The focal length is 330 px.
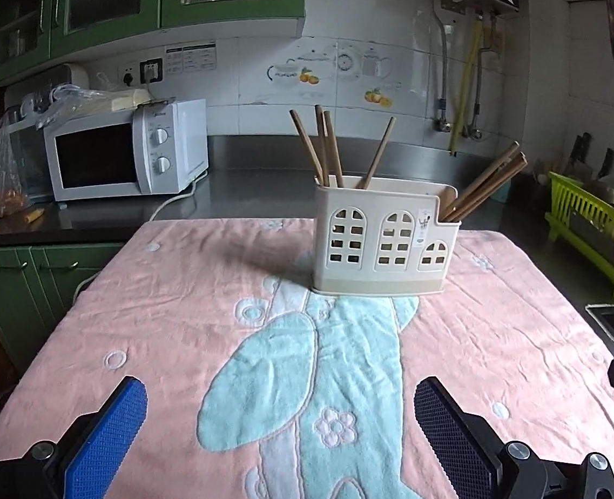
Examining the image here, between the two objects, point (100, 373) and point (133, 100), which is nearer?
point (100, 373)

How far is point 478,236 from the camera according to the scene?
2.147ft

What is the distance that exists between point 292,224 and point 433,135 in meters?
0.79

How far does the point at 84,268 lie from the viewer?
697mm

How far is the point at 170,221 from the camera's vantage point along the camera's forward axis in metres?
0.64

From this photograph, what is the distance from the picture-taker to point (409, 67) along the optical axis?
3.330 ft

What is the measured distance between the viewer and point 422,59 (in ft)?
3.28

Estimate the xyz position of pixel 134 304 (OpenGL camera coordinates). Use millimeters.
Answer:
(-221, -68, -384)

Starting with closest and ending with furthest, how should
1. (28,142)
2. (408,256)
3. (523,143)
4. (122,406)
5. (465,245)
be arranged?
1. (122,406)
2. (408,256)
3. (465,245)
4. (28,142)
5. (523,143)

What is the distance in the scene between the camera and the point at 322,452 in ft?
0.76

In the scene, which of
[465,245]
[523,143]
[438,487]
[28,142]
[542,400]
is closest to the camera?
[438,487]

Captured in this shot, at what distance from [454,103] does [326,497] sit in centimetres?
124.7

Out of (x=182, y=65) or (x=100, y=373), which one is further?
(x=182, y=65)

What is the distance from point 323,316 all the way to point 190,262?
0.23 meters

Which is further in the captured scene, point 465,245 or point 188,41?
point 188,41

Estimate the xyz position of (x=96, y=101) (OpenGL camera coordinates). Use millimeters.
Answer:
(-567, 433, -727)

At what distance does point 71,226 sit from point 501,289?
36.62 inches

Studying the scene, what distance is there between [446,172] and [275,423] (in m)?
1.16

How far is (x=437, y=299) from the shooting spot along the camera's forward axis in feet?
1.43

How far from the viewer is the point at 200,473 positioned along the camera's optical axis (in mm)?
202

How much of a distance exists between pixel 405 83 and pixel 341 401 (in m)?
1.10

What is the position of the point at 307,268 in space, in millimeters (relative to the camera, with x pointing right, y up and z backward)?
(1, -27, -495)

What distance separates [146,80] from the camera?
0.98 m
